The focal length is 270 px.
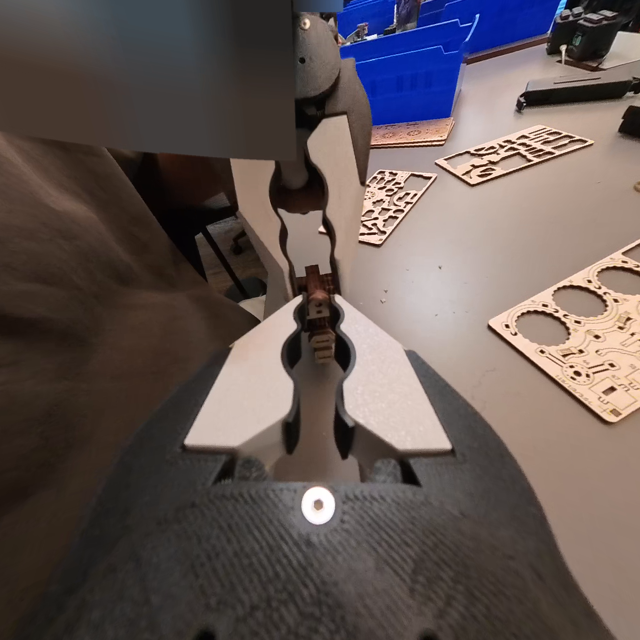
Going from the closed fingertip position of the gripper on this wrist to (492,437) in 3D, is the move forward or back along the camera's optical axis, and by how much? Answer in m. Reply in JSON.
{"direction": "back", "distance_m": 0.086}

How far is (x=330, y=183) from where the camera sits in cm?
14.6

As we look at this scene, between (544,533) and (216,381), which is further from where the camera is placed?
(216,381)

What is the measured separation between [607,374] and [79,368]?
336mm

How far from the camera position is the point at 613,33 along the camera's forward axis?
0.49 metres

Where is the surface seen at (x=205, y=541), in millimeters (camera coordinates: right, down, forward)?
(-19, 37, 45)

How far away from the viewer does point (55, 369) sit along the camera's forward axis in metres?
0.16

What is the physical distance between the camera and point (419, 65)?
0.43m

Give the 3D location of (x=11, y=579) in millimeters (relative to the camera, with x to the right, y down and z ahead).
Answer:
(-130, 109, 113)

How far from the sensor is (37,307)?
0.16m

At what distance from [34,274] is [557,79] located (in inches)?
28.60

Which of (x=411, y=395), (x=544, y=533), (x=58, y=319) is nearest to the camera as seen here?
(x=544, y=533)

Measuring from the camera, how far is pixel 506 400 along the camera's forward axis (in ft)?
0.58

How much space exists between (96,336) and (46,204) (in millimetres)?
92

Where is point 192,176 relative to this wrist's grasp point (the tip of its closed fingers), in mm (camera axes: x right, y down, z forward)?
(-158, -163, 180)

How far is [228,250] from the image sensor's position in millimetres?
1714

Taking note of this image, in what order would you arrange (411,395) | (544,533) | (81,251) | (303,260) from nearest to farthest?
(544,533) → (411,395) → (81,251) → (303,260)

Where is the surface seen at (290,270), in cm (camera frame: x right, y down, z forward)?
(-1.6, -2.7, 14.7)

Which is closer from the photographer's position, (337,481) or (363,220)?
(337,481)

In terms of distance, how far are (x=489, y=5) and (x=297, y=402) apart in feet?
3.37

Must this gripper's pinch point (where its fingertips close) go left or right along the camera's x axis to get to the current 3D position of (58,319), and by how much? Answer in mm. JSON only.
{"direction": "left", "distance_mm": 162}

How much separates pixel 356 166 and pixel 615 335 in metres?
0.21

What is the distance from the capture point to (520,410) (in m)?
0.17

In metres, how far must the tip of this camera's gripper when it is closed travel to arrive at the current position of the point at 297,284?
0.02

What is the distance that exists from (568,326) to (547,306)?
2.1 centimetres

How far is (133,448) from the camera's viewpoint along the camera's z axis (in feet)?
0.21

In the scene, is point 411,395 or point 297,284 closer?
point 411,395
